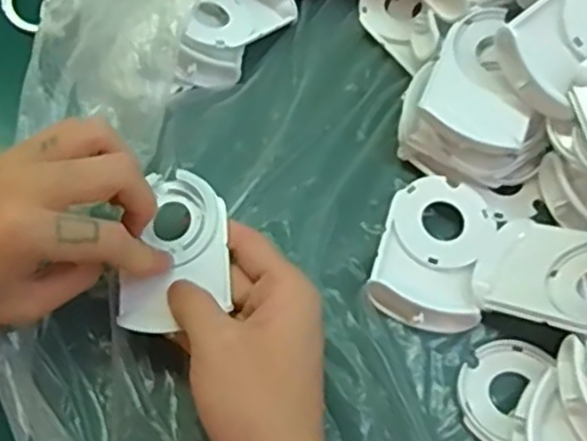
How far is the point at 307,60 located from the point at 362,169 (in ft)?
0.26

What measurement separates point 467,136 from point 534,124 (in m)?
0.04

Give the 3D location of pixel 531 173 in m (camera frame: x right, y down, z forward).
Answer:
(0.132, -0.026, 0.416)

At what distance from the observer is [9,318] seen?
0.32 m

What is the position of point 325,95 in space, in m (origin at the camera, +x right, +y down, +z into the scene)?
(0.018, -0.075, 0.433)

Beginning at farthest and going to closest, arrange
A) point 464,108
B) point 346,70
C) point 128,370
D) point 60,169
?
point 346,70 > point 464,108 > point 128,370 > point 60,169

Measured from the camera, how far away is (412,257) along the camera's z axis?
386mm

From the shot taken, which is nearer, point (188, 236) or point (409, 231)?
point (188, 236)

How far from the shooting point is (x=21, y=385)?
0.33 meters

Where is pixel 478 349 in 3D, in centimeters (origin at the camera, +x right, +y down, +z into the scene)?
(9.5, 6.7, 37.8)

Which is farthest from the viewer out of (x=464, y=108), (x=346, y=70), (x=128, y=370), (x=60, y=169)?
(x=346, y=70)

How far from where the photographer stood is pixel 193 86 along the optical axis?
1.410 ft

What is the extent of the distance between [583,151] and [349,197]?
0.12m

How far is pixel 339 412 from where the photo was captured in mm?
355

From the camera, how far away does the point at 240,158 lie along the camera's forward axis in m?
0.41

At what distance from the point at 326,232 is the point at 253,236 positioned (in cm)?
6.1

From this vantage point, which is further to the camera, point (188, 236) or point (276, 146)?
point (276, 146)

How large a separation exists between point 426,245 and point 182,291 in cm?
13.8

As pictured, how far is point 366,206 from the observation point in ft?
1.36

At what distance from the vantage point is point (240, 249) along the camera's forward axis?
34.9 centimetres

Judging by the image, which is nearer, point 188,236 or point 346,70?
point 188,236

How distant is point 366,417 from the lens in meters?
0.35

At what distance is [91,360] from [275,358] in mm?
120
